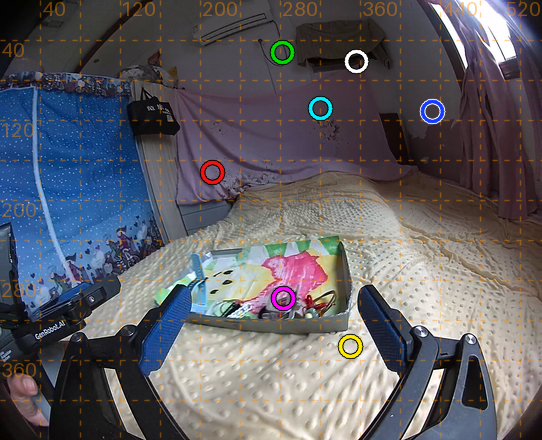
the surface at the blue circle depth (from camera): 0.87 meters
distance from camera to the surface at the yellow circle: 0.21 meters
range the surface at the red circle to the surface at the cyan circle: 1.00 meters
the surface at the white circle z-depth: 1.24 meters
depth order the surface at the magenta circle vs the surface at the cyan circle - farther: the surface at the cyan circle
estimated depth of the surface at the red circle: 1.46 meters
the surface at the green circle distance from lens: 1.35 meters
